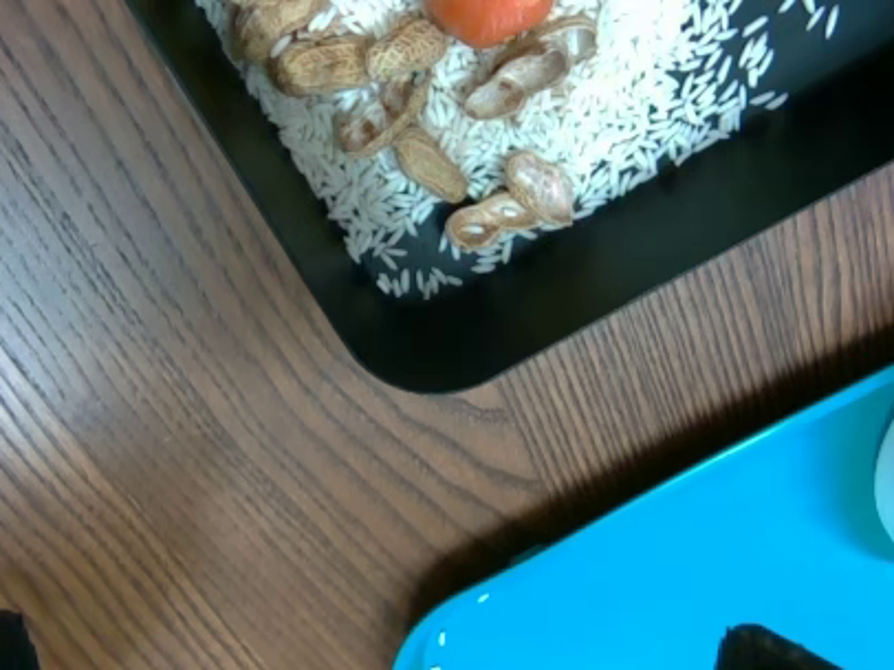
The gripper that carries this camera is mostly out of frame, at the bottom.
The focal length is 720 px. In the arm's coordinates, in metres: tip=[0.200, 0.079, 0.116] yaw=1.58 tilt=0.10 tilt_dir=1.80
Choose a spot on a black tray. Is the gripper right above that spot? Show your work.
Black tray: at (886, 87)
Going straight down, the gripper lands at: (335, 336)
Error right in the picture: about 0.135 m
Error up in the picture: about 0.069 m
Picture right, in the arm's axes = (cos(yaw), sin(yaw)) = (cos(1.58), sin(1.58)) = (-0.009, 1.000)
Picture up, in the arm's axes = (-sin(yaw), cos(yaw)) = (-1.000, -0.009)
Move = error right * picture right + error up * picture up = 0.135 * (-0.009, 1.000) + 0.069 * (-1.000, -0.009) = (-0.070, 0.134) m
New position = tip + move = (0.200, 0.079) + (-0.070, 0.134) = (0.130, 0.213) m
Length of the move = sqrt((-0.070)^2 + 0.134^2) = 0.151 m
Lined up (within 0.02 m)? 0.151 >= 0.02, so no
